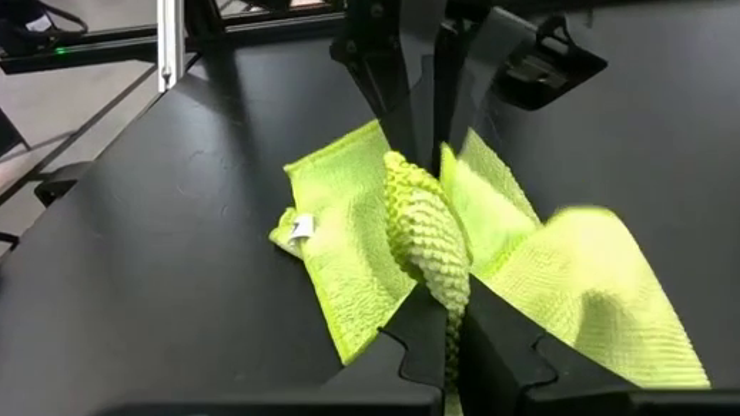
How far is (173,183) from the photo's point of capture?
33.5 cm

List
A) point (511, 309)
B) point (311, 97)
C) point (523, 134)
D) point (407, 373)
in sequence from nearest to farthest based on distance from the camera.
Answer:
point (407, 373) < point (511, 309) < point (523, 134) < point (311, 97)

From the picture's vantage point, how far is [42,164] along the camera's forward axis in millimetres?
2277

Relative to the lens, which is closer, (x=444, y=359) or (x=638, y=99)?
(x=444, y=359)

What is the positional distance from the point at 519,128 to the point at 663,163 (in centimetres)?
9.3

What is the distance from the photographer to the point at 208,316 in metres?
0.234

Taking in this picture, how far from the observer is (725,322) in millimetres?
183

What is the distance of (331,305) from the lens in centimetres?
22.0

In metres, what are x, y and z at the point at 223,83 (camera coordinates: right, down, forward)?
(-0.142, -0.121, 0.460)

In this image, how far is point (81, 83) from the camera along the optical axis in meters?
3.047

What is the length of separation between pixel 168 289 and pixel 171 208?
0.076 m

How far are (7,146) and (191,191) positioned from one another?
2.670m

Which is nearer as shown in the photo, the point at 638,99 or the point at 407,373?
the point at 407,373

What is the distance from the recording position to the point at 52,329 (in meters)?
0.244

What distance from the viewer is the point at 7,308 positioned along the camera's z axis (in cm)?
26.1

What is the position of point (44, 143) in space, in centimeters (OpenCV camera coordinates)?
(-164.9, -32.9, 244.7)

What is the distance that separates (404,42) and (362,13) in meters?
0.023
